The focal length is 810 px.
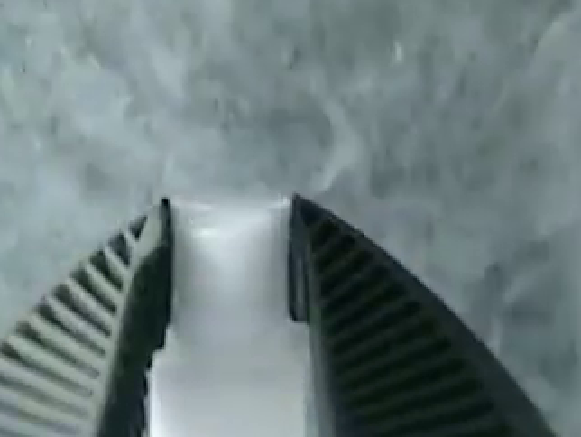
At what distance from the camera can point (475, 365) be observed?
99mm

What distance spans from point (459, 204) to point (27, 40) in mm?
96

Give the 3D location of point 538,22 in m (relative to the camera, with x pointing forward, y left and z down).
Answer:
(0.160, -0.049, -0.039)

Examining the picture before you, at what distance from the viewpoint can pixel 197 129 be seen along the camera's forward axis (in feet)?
0.554

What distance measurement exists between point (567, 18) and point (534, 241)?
0.045m

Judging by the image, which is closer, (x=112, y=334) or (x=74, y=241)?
(x=112, y=334)

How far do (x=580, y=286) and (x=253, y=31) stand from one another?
0.276 ft

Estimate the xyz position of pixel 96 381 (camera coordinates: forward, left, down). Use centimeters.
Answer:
(9.6, 2.3, 1.9)

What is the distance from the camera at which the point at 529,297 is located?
6.66 inches

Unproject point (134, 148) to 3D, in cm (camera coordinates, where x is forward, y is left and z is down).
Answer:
(17.0, 3.3, -1.5)

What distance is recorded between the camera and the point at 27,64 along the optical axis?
0.557ft

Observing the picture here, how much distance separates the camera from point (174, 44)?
167mm

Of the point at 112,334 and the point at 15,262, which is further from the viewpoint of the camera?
the point at 15,262

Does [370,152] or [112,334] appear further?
[370,152]

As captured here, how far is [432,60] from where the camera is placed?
164mm

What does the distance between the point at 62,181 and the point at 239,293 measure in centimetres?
6.2

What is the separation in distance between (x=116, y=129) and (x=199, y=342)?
0.059 metres

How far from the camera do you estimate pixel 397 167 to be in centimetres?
16.7

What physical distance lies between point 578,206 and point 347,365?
0.084 m

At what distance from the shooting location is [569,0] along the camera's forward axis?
0.159m

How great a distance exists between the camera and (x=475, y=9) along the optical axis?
16.2 centimetres
